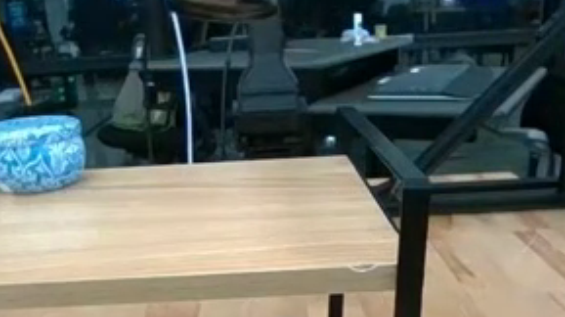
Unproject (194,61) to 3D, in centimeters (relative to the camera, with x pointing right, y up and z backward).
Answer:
(-18.5, 19.8, -134.4)

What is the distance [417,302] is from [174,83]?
1.107 metres

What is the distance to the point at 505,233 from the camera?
0.697 metres

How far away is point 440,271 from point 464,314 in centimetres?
9.0

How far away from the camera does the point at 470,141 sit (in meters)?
0.803

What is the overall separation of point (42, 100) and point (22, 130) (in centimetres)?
292.8

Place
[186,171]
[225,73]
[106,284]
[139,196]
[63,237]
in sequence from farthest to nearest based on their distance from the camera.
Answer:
1. [225,73]
2. [186,171]
3. [139,196]
4. [63,237]
5. [106,284]

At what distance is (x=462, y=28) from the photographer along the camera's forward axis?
342.8 centimetres

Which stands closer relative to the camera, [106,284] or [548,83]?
[106,284]

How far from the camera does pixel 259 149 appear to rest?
0.732 m

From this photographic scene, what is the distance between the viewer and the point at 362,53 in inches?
54.79

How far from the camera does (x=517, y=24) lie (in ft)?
11.297

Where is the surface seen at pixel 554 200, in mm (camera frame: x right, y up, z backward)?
(324, -52, -775)

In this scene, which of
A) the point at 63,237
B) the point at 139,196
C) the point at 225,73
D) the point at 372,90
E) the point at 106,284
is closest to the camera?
the point at 106,284

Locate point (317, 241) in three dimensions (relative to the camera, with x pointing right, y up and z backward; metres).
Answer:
(0.015, -0.037, -0.278)

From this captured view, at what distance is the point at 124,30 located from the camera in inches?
128.07

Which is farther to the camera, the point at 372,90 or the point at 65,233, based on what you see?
the point at 372,90

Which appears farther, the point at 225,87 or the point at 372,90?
the point at 372,90

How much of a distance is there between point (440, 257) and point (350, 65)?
0.766m

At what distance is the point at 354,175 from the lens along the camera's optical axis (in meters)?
0.390

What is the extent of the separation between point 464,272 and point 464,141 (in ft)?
0.746

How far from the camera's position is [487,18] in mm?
3430

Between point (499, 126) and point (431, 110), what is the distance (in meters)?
0.354
